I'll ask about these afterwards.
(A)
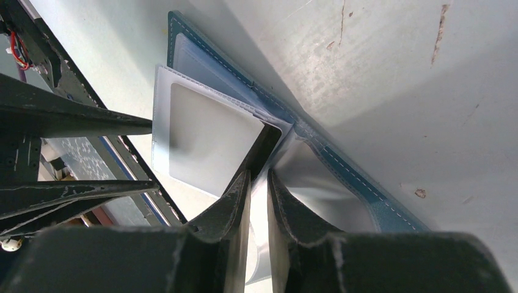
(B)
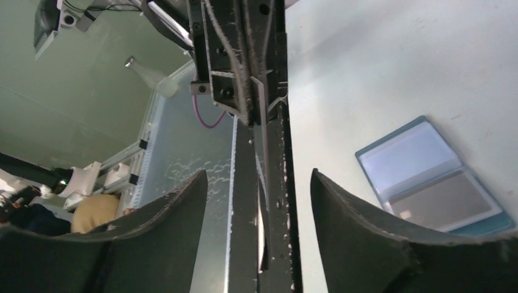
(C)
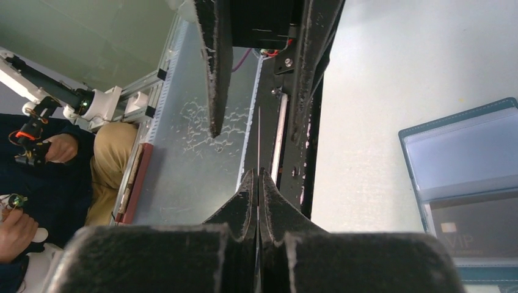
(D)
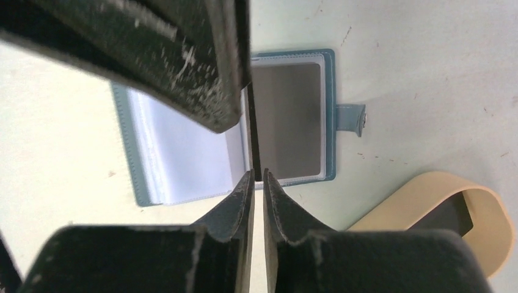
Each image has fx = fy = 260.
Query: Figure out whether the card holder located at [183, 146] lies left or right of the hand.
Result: Left, as far as I can tell.
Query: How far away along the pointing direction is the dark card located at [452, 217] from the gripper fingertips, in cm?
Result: Close to 1.4 cm.
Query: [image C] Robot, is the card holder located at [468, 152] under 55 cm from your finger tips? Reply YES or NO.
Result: YES
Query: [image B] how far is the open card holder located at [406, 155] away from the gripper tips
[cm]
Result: approx 26.0 cm
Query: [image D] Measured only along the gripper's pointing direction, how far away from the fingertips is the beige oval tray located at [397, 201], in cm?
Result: Around 1.9 cm to go.
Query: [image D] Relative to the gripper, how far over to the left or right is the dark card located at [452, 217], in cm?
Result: 16.8 cm to the right, roughly.
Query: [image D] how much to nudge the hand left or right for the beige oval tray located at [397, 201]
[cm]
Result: 11.3 cm to the right or so.
